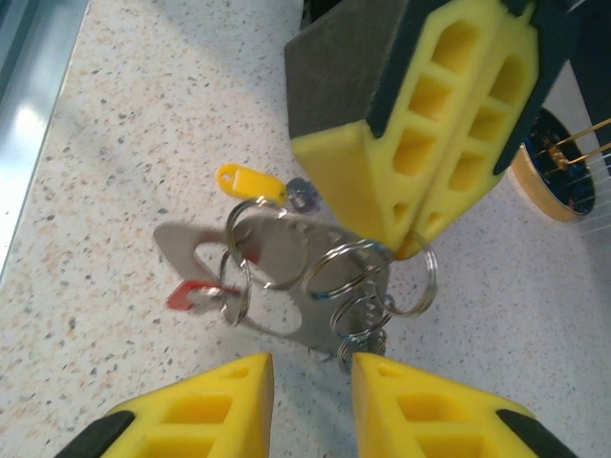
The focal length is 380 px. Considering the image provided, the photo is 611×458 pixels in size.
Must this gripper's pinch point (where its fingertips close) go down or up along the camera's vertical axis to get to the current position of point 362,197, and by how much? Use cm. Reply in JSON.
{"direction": "up", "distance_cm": 4.3}

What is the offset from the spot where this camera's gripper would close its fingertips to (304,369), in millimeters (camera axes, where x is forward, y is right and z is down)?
(131, -3, 47)

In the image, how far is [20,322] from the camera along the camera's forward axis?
0.164 metres

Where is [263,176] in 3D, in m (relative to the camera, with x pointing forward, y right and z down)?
(0.251, -0.029, -0.037)

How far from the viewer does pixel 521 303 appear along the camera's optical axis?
35.4cm

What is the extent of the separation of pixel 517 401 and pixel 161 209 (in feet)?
1.031

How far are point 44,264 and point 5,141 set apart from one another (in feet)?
0.224

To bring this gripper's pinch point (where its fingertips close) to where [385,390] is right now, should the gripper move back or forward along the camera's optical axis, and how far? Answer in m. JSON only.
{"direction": "back", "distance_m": 0.023}

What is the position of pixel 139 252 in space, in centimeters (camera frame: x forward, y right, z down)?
(19.9, -8.9, 1.0)

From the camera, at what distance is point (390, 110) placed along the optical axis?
0.077 metres

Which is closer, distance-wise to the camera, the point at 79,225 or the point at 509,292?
the point at 79,225

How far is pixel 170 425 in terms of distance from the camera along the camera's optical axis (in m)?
0.060

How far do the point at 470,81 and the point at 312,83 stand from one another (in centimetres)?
3.7

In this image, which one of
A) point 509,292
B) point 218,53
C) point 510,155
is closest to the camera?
point 510,155

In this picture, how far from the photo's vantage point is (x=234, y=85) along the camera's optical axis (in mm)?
268

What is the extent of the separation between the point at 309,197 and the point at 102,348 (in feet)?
0.515

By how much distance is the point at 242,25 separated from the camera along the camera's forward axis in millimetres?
292

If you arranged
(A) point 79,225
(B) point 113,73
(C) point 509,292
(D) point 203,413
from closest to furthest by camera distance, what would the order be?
(D) point 203,413, (A) point 79,225, (B) point 113,73, (C) point 509,292

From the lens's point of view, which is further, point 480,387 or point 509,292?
point 509,292

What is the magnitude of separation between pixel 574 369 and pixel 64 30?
0.500m

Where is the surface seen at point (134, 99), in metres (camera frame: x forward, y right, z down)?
(0.226, -0.105, -0.081)

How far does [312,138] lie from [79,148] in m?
0.166

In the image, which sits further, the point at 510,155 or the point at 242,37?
the point at 242,37

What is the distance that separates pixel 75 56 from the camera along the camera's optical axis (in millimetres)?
216

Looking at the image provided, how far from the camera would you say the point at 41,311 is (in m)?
0.169

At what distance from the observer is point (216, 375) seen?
0.078m

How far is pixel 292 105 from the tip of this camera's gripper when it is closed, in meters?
0.071
